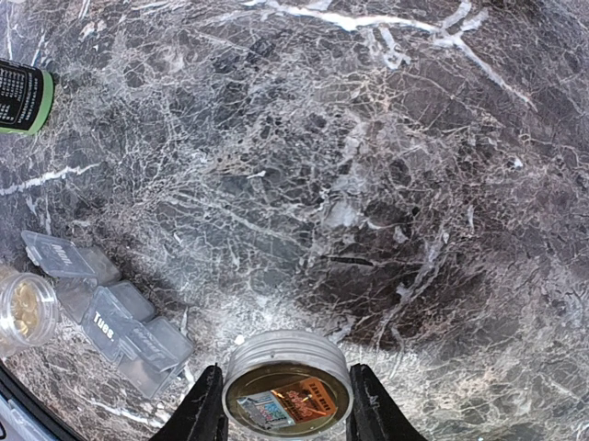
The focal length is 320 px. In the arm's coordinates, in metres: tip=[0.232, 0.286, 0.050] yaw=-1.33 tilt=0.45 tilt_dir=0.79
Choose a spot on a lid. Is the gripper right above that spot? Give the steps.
Lid: pixel (58, 256)
Spot straight below the gripper: (286, 380)
Error right in the image: about -0.103 m
Error up in the image: about 0.036 m
Image right, in the arm's axes = (cos(yaw), sin(yaw)) = (cos(-1.33), sin(-1.33)) = (0.238, -0.971)
Image up, in the arm's axes = (-sin(yaw), cos(yaw)) = (0.971, 0.238)
Move = error right * image right + error up * image up = -0.103 * (0.238, -0.971) + 0.036 * (0.971, 0.238) = (0.010, 0.109) m
Target = tip + move = (0.232, 0.286) + (0.010, 0.109) = (0.242, 0.395) m
Length of the move = sqrt(0.010^2 + 0.109^2) = 0.109 m
Lined up (within 0.02 m)? 0.109 >= 0.02, so no
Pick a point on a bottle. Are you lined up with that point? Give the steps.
Bottle: pixel (28, 87)
Spot straight below the gripper: (286, 380)
Error right in the image: about -0.177 m
Error up in the image: about 0.136 m
Image right, in the arm's axes = (cos(yaw), sin(yaw)) = (cos(-1.33), sin(-1.33)) = (0.238, -0.971)
Image up, in the arm's axes = (-sin(yaw), cos(yaw)) = (0.971, 0.238)
Move = error right * image right + error up * image up = -0.177 * (0.238, -0.971) + 0.136 * (0.971, 0.238) = (0.090, 0.204) m
Target = tip + move = (0.232, 0.286) + (0.090, 0.204) = (0.322, 0.490) m
Length of the move = sqrt(0.090^2 + 0.204^2) = 0.223 m
Lined up (within 0.02 m)? 0.223 >= 0.02, so no
